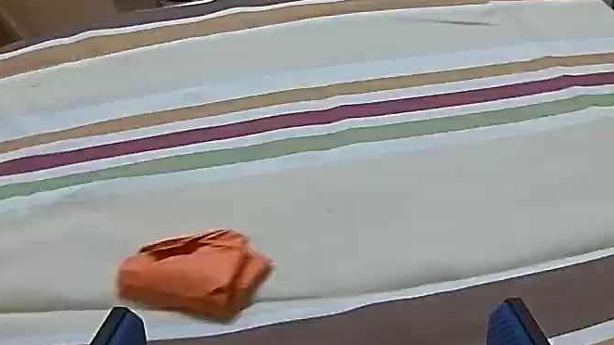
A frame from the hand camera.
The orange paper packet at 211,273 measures 3 centimetres across.
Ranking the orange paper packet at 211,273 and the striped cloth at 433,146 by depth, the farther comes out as the striped cloth.
